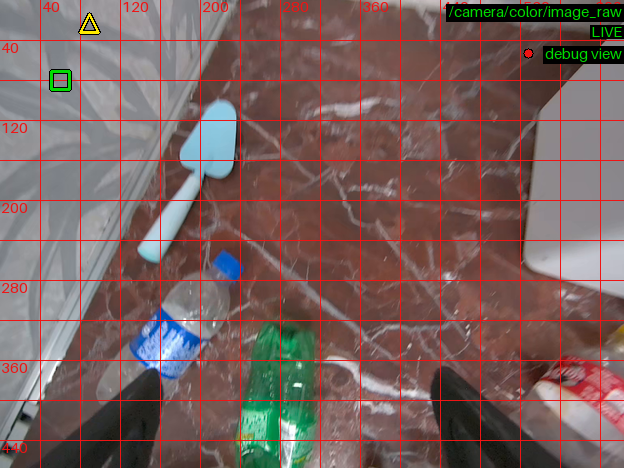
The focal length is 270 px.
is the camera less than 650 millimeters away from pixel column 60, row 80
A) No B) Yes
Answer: B)
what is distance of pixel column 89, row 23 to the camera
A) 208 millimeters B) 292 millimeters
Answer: B)
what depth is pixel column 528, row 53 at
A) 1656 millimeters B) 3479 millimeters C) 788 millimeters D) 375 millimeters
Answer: D)
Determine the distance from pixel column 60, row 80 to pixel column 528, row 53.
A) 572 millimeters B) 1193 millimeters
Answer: A)
